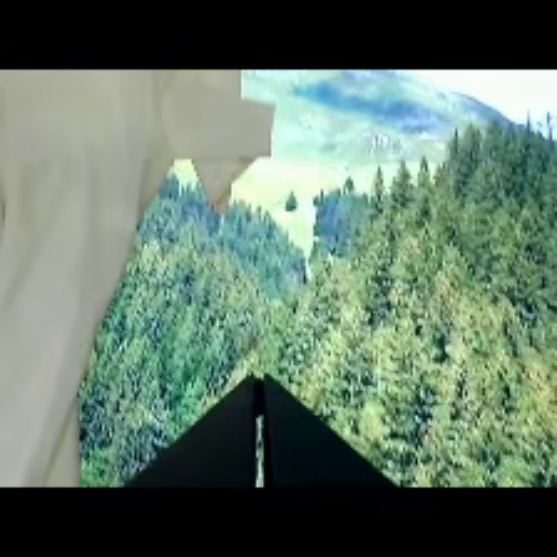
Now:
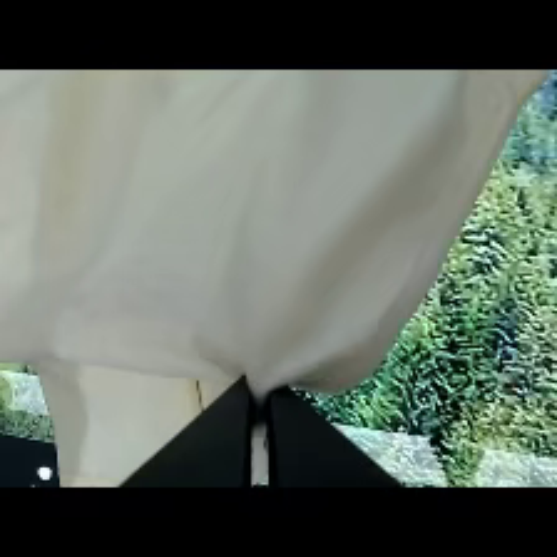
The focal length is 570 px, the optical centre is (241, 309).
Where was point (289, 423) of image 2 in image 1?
on the gripper
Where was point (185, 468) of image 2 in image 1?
on the gripper
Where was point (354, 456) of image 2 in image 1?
on the gripper
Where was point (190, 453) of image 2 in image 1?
on the gripper
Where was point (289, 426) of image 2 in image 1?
on the gripper
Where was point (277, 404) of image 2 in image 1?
on the gripper
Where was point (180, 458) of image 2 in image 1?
on the gripper
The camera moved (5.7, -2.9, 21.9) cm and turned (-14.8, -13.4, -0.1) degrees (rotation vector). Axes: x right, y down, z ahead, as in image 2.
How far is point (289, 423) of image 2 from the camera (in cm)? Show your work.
In image 1: it moves with the camera, so can't triangulate
Depth by eye ~ 12.8 cm
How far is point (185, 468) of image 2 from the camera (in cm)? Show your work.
In image 1: it moves with the camera, so can't triangulate
Depth by eye ~ 10.8 cm
